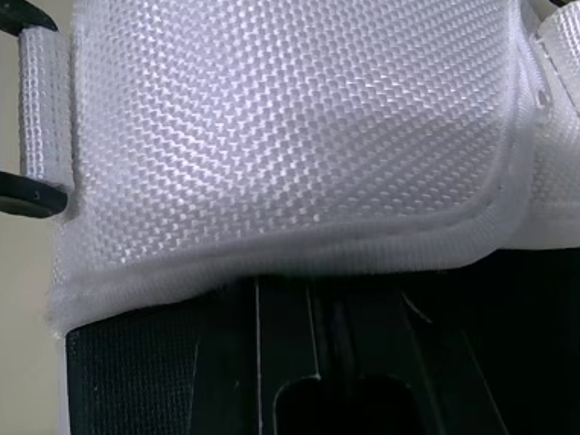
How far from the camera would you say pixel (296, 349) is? Maybe 0.07 meters.
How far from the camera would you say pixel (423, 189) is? Maybe 0.08 meters.
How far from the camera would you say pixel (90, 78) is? Maybe 0.09 meters.
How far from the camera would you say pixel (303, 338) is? Maybe 0.07 meters.
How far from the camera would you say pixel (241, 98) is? Maybe 0.08 meters.
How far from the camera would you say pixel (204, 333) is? Maybe 0.07 meters.
